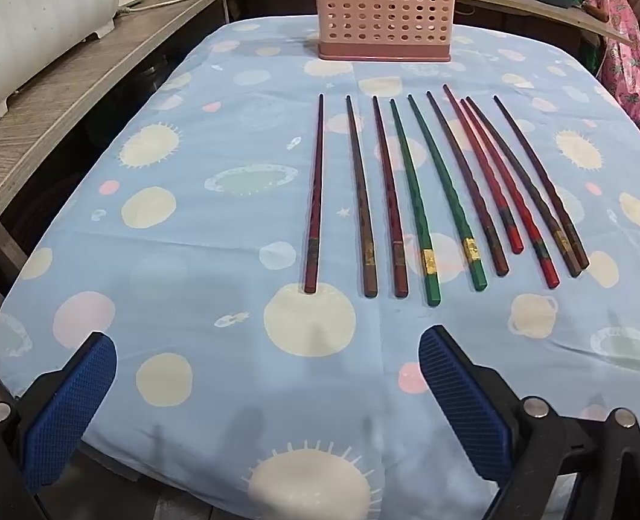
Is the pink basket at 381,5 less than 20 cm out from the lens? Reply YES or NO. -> NO
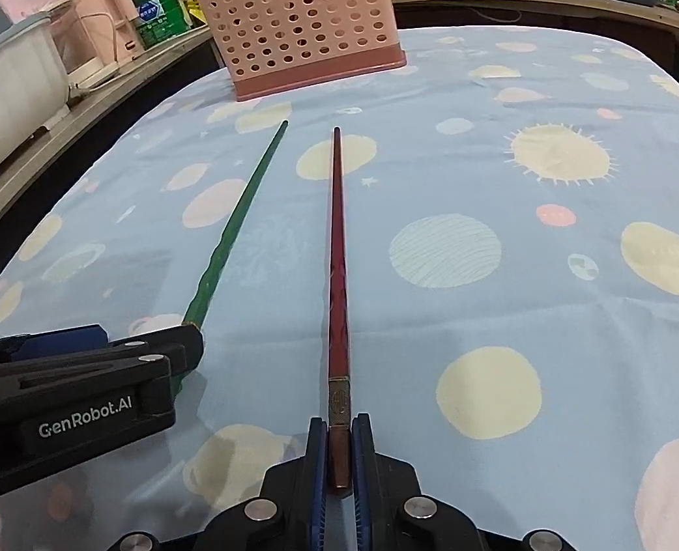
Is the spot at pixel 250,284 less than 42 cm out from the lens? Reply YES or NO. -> YES
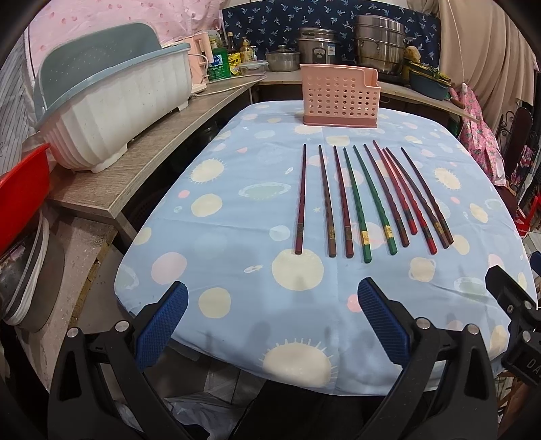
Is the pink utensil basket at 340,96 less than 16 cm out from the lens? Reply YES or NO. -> NO
